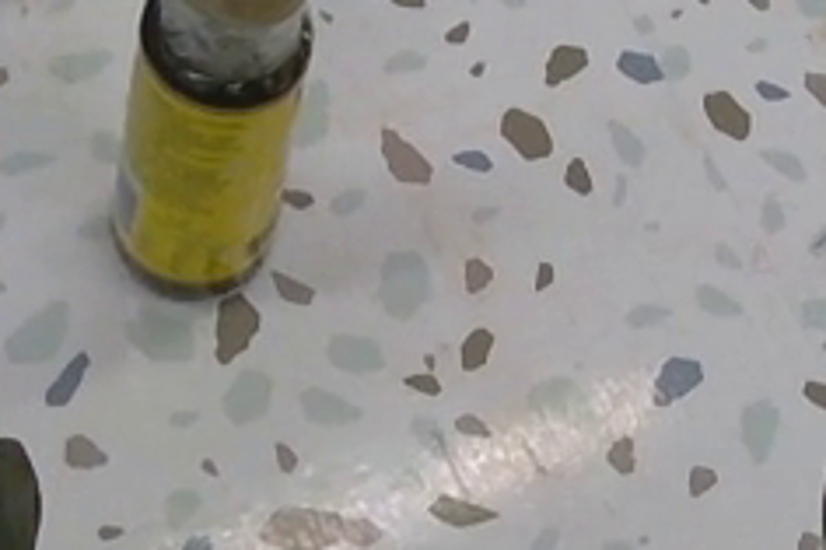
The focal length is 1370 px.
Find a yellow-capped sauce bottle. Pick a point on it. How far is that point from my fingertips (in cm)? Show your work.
Where the fingertips would meet: at (426, 475), depth ≈ 14.8 cm
Yellow-capped sauce bottle: at (225, 36), depth ≈ 26.8 cm
Ahead = object depth − fingertip depth = 26.8 − 14.8 = 12.0 cm
Right of the fingertips ≈ -4.6 cm
Down from the fingertips ≈ -6.6 cm
Straight-line distance = √(ahead² + right² + down²) = √(12.0² + (-4.6)² + (-6.6)²) = 14.4 cm
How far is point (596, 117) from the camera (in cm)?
43.4
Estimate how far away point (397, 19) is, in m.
0.429
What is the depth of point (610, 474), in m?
0.385
